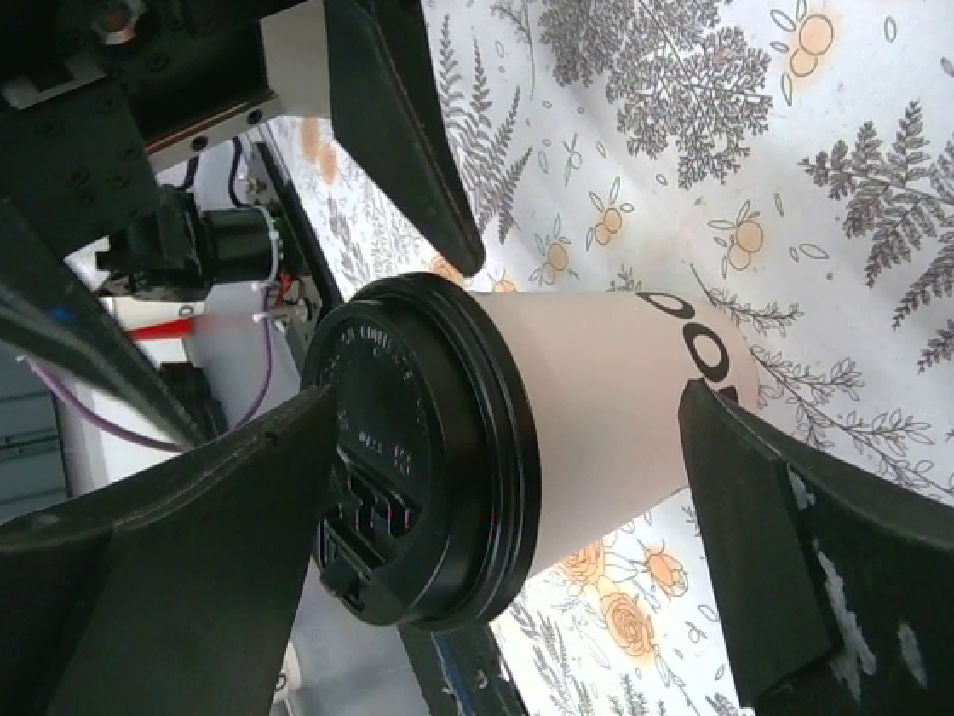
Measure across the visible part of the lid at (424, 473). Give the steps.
True size ≈ 8.3 cm
Endpoints: (411, 276), (435, 628)
Size in the image = √((435 − 411)² + (628 − 276)²) = 353 px
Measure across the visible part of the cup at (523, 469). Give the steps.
True size ≈ 7.4 cm
Endpoints: (513, 596), (537, 294)
Size in the image = √((537 − 513)² + (596 − 294)²) = 303 px
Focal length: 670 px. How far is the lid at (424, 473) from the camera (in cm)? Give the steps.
Distance from the camera = focal length × true size ÷ size in the image = 670 × 8.3 ÷ 353 = 15.8 cm
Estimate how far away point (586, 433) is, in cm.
16.0
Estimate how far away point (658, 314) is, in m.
0.20
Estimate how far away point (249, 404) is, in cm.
75.5
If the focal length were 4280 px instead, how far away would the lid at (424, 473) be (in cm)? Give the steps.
Distance from the camera = focal length × true size ÷ size in the image = 4280 × 8.3 ÷ 353 = 100.6 cm
